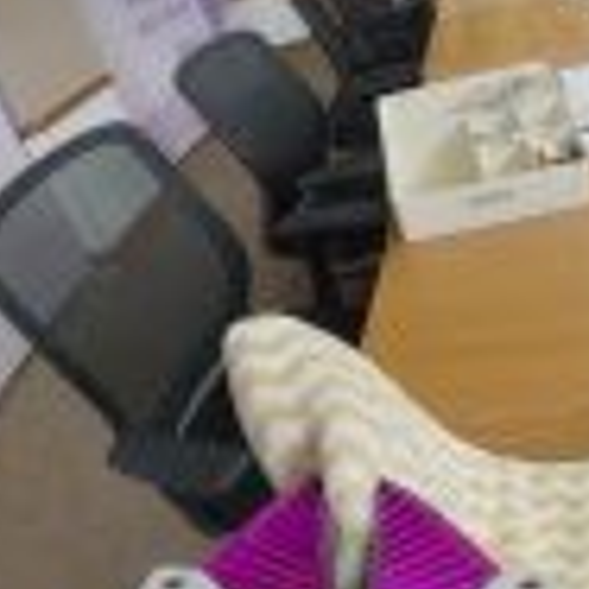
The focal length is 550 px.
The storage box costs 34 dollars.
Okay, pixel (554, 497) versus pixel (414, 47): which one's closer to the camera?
pixel (554, 497)
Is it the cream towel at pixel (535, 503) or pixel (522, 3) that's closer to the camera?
cream towel at pixel (535, 503)
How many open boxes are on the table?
One box
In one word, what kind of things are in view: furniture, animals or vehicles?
Furniture
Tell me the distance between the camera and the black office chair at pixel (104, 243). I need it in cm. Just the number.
89.8
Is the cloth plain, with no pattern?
No, it has a zigzag pattern.
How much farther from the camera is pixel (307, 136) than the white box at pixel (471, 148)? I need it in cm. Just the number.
89.1
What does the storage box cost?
The storage box costs 34 dollars.
